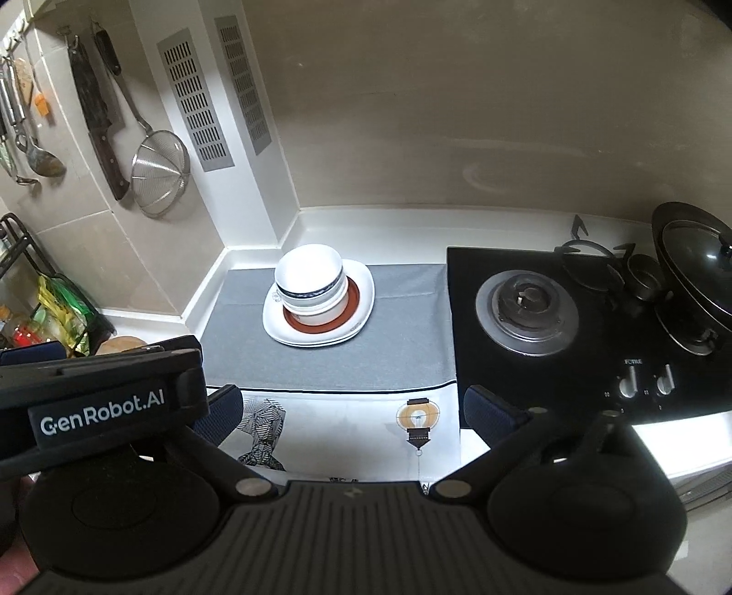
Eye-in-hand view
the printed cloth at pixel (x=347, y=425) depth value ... 49 cm
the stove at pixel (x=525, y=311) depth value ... 54 cm
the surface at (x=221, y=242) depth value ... 76 cm
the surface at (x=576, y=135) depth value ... 53 cm
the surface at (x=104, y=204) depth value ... 43 cm
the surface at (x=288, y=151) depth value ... 71 cm
